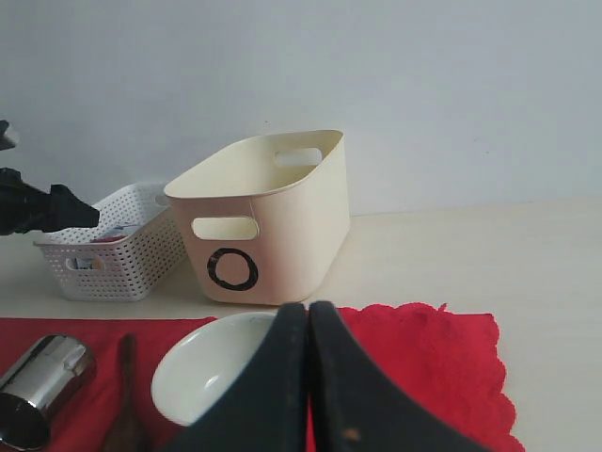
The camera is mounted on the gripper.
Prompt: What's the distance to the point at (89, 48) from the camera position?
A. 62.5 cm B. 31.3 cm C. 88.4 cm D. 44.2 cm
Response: A

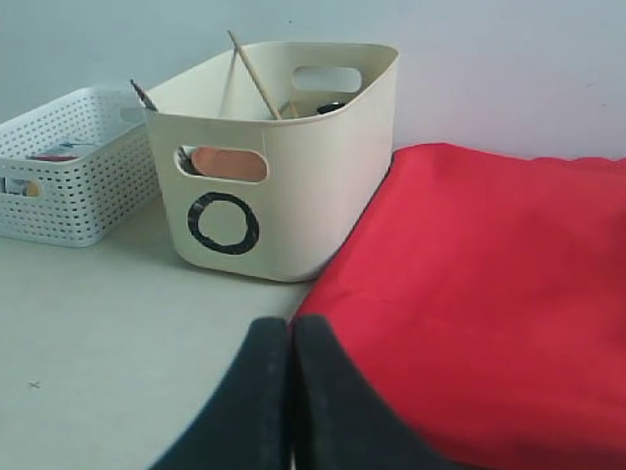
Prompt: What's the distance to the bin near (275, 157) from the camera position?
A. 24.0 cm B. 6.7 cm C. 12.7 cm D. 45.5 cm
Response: D

